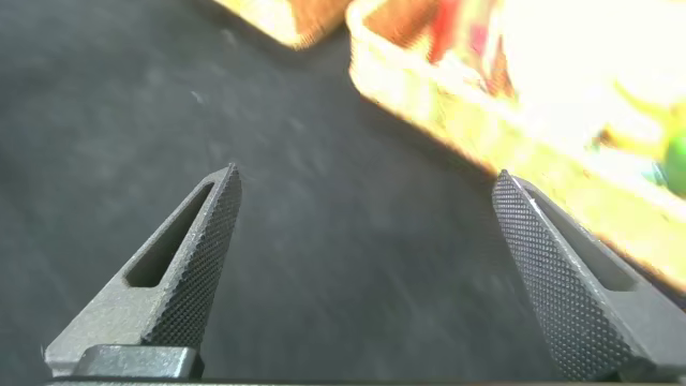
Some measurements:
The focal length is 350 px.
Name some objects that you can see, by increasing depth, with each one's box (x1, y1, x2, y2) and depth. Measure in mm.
- yellow basket: [346, 0, 686, 293]; 231 mm
- yellow object: [606, 83, 686, 162]; 251 mm
- green object: [642, 162, 667, 187]; 252 mm
- red package: [429, 0, 462, 64]; 307 mm

